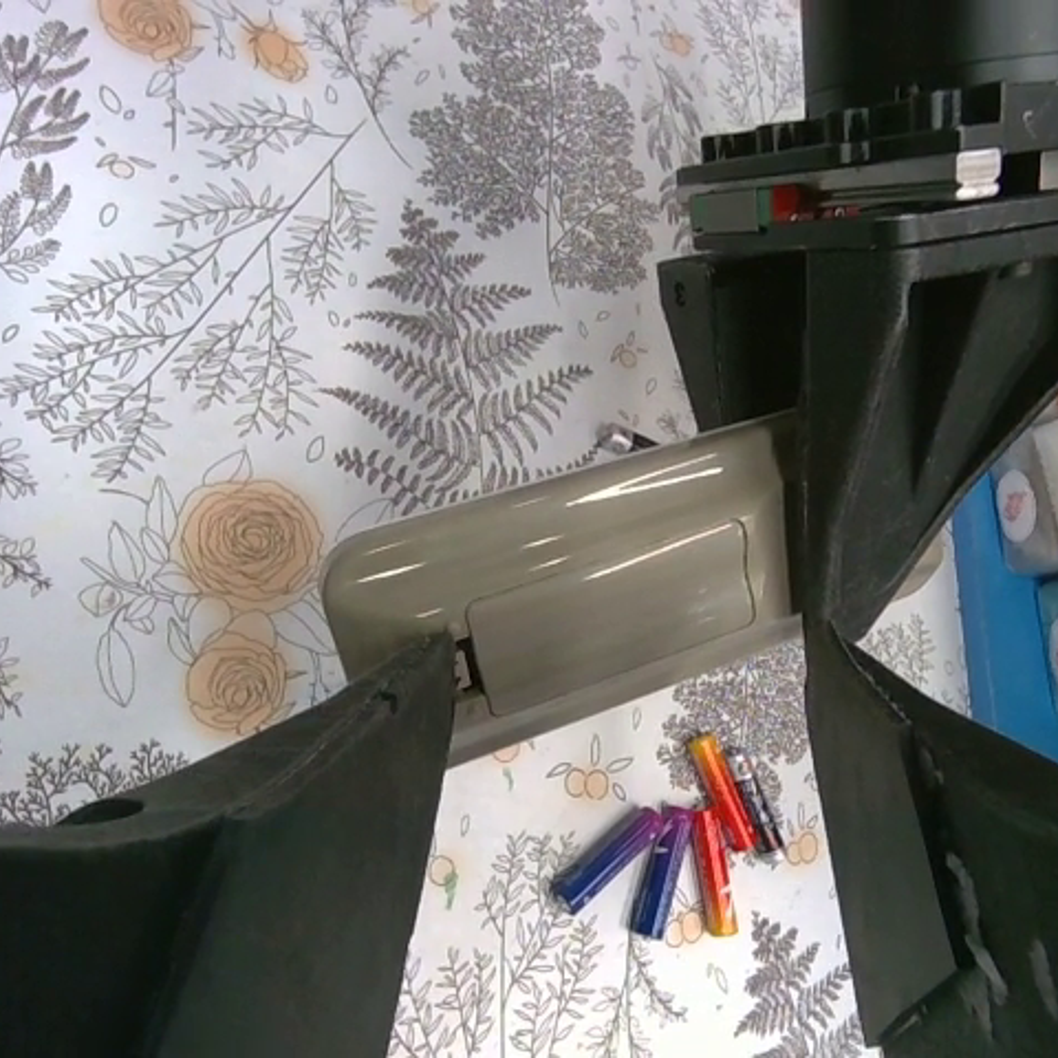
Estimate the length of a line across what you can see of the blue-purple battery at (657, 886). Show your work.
Real span ≈ 4.2 cm
Opposite edges: (644, 936), (680, 808)
Apparent span = √((680 − 644)² + (936 − 808)²) = 133 px
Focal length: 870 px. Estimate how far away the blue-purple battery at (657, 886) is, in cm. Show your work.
Distance = focal length × real span ÷ apparent span = 870 × 4.2 ÷ 133 = 27.5 cm
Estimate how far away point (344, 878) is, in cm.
9.1
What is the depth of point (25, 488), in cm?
22.7
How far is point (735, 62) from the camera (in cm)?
42.6
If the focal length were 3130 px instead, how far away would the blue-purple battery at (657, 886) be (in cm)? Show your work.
Distance = focal length × real span ÷ apparent span = 3130 × 4.2 ÷ 133 = 98.8 cm
